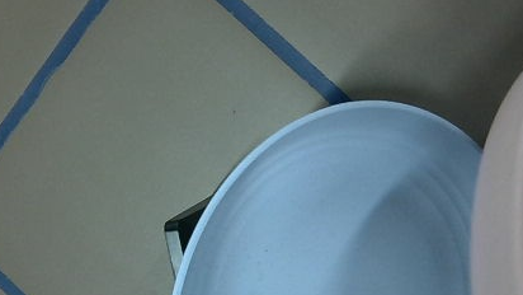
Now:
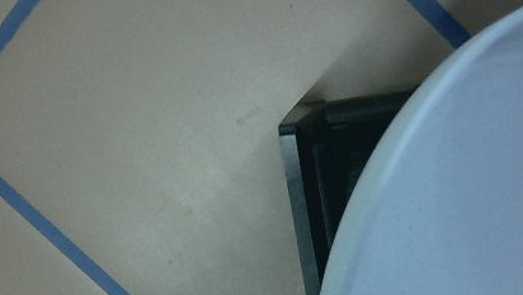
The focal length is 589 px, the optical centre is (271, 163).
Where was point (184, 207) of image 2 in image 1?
[150, 290]
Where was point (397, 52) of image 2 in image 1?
hidden
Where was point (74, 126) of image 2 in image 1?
[54, 219]
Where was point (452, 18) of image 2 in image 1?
hidden
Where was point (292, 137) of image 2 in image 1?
moved
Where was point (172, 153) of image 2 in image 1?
[137, 241]
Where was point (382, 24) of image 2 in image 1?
hidden
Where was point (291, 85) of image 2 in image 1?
hidden
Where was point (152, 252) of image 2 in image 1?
out of view
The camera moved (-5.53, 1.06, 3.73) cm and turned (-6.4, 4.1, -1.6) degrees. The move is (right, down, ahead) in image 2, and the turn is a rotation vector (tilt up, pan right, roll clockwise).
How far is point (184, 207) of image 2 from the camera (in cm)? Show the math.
Same point in image 1: (150, 290)
Lens distortion: small
With the camera's turn undone = (150, 290) rotated by (6.4, -4.1, 1.6) degrees = (105, 220)
Parallax in x = 105 − 184 = -79 px
Pixels from centre = 105 − 271 = -166 px
Depth = (focal length × move right − pixels from centre × move ahead) / parallax = (589 × (-5.53) − (-166) × 3.73) / (-79) = (-3257.17 − (-619.18)) / (-79) = -2637.99 / (-79) = 33.4 cm
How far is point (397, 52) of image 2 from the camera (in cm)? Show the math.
Same point in image 1: hidden, so can't triangulate
Estimated depth ≈ 29.6 cm
